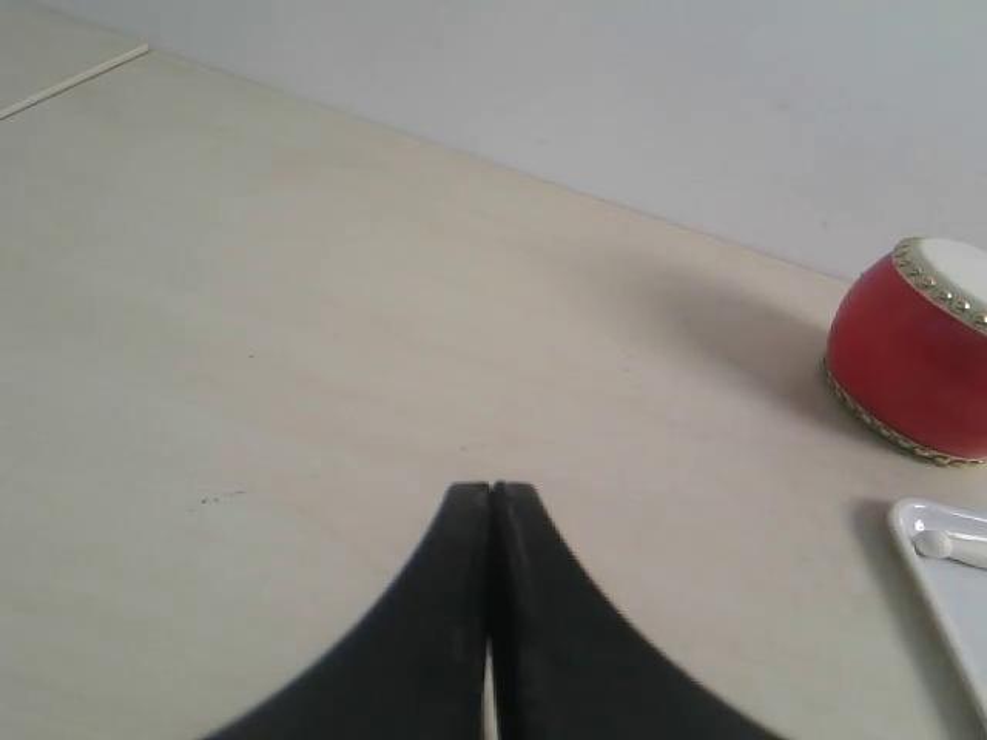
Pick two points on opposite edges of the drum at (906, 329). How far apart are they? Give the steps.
True size ≈ 13.5 cm
Edge pixels: (906, 239), (906, 449)
Size in the image = 449 - 239 = 210 px
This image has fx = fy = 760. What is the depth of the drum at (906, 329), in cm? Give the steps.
Distance from the camera = focal length * true size / size in the image = 760 * 13.5 / 210 = 48.9 cm
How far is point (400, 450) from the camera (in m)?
0.37
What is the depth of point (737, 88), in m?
0.60
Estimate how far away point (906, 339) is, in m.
0.46
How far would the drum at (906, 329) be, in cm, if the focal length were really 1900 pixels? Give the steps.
Distance from the camera = focal length * true size / size in the image = 1900 * 13.5 / 210 = 122.1 cm
